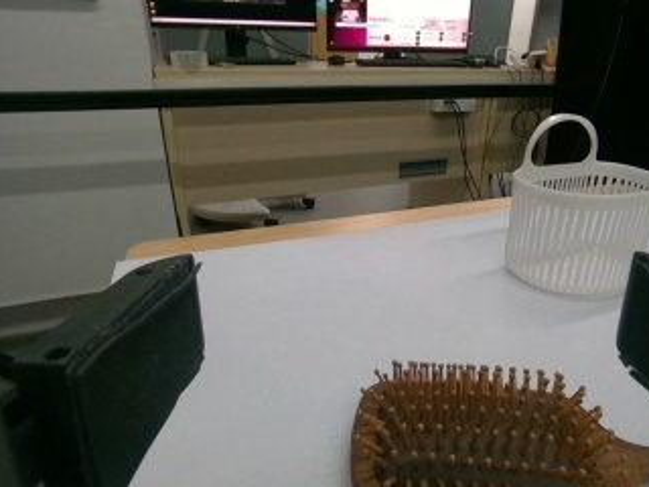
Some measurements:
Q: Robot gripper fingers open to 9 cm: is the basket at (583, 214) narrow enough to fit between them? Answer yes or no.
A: No.
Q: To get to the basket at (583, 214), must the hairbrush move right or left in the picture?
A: Right.
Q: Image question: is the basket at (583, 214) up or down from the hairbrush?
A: Up.
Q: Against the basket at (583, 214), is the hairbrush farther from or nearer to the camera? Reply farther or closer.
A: Closer.
